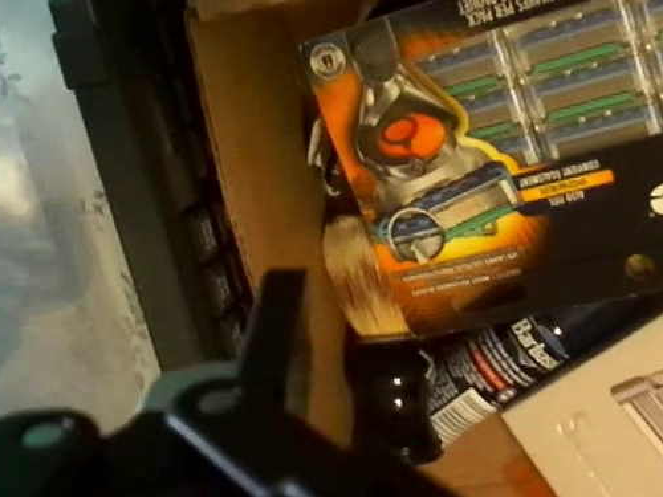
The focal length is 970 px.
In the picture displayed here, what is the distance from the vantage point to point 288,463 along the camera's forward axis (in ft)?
0.328

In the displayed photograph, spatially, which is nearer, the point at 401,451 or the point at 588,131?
the point at 588,131

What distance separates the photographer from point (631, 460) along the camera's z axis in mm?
408

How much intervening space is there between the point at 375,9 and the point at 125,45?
103mm

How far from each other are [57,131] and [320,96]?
0.142 metres

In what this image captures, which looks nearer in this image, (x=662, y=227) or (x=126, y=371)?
(x=662, y=227)

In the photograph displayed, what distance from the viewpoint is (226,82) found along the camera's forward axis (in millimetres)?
343

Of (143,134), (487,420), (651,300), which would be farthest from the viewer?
(487,420)

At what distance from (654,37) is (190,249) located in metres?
0.175

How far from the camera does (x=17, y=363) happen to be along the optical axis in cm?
44.8

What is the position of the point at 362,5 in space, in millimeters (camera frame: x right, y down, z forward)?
(12, -94, 370)

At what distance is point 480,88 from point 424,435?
14.9cm

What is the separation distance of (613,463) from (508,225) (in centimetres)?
11.6

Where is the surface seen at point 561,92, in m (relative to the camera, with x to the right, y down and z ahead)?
(0.084, -0.057, 0.346)

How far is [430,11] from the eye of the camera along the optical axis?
1.140 ft

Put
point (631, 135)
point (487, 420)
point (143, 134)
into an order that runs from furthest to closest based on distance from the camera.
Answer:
point (487, 420) → point (631, 135) → point (143, 134)

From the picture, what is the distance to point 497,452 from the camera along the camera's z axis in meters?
0.460

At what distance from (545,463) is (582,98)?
16.4cm

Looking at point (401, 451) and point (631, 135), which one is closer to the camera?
point (631, 135)

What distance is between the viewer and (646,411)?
402mm

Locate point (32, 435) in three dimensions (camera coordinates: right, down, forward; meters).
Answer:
(-0.032, 0.020, 0.110)

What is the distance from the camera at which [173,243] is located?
1.056 ft

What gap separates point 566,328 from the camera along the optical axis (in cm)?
40.3
